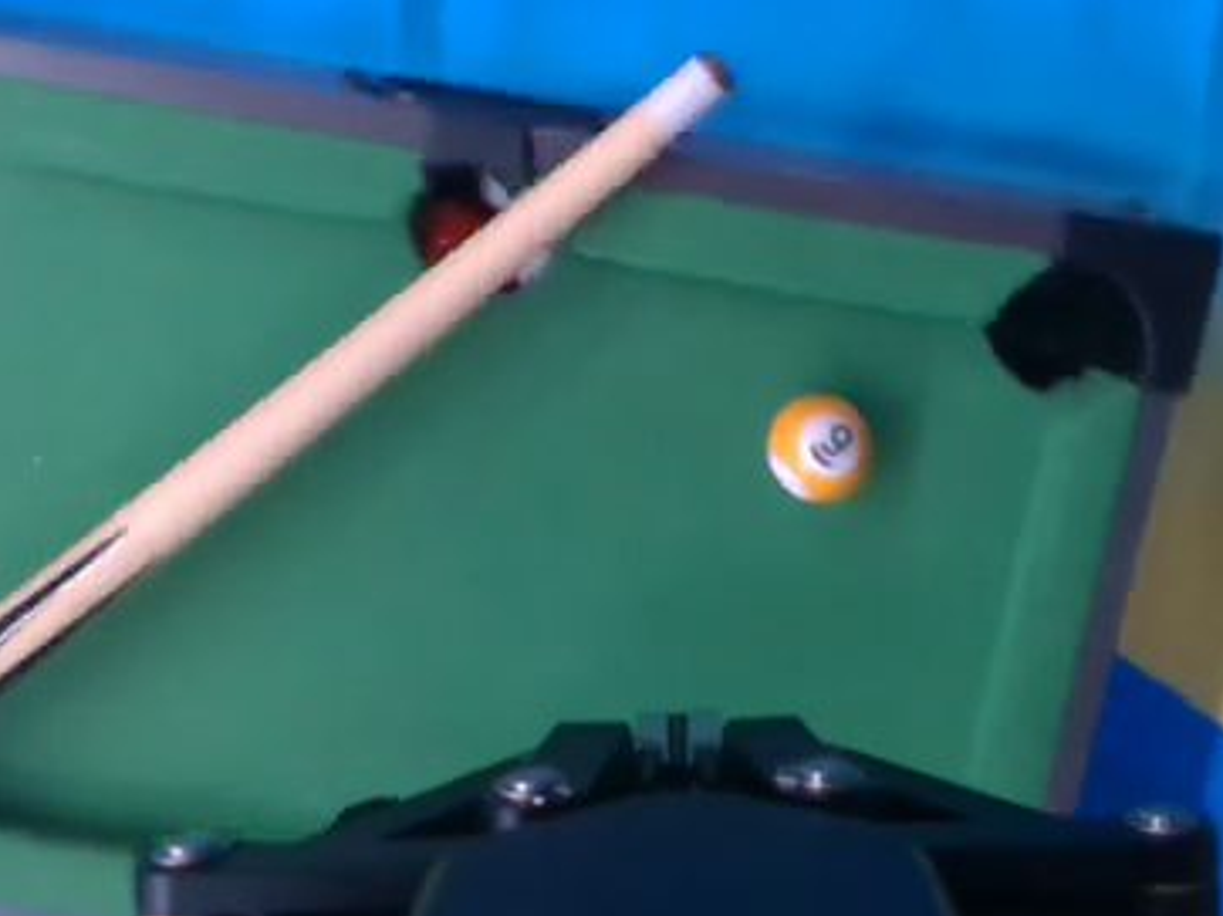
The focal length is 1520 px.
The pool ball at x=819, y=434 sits 36.1 centimetres from the camera.
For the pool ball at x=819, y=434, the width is 2.4 centimetres.
